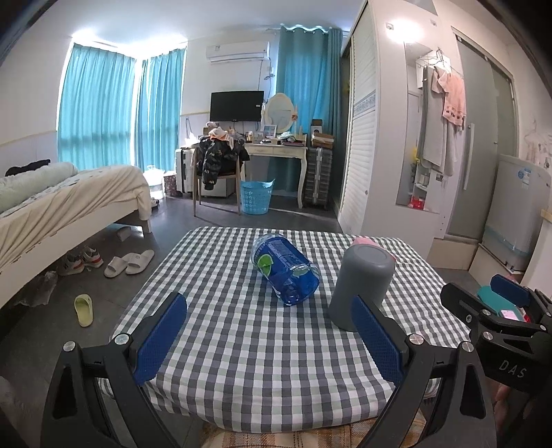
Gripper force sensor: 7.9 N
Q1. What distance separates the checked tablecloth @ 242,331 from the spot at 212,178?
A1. 67.0 in

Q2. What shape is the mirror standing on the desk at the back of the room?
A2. Oval

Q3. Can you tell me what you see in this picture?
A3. A bedroom with a bed on the left, a desk at the back, and a checked cloth in front holding a blue container and a dark grey cup-like object, with black gripper parts at the edges.

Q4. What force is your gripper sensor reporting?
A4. My gripper force sensor reads 7.9 N.

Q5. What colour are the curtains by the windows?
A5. Turquoise blue

